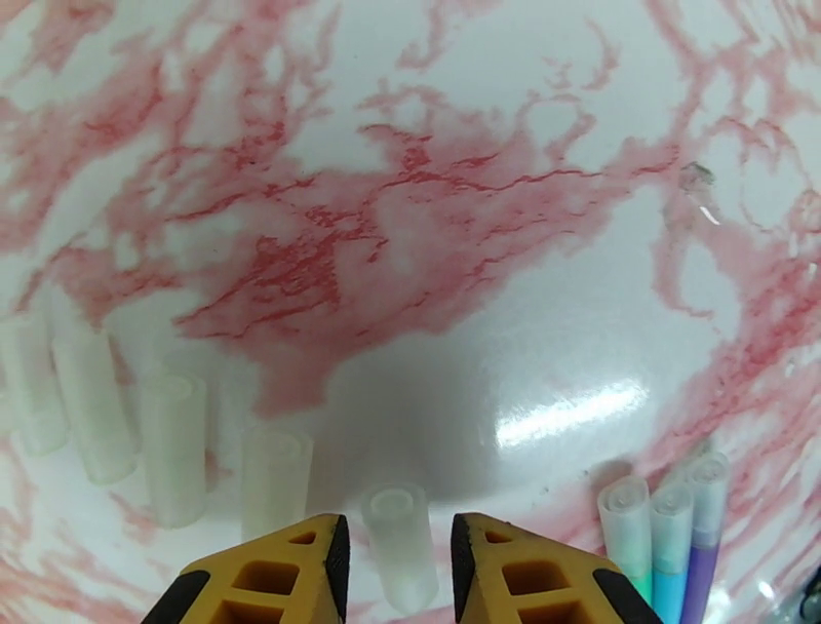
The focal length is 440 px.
**Question:** If a divider were set up midway between the small round translucent plastic cap near (394, 510) and the translucent pen cap near (708, 475), which compartment would the small round translucent plastic cap near (394, 510) end up in, from the camera's view: left or right?
A: right
B: left
**Answer:** B

**Question:** From the camera's viewpoint, on which side of the translucent pen cap near (708, 475) is the small round translucent plastic cap near (394, 510) located: right or left?
A: right
B: left
**Answer:** B

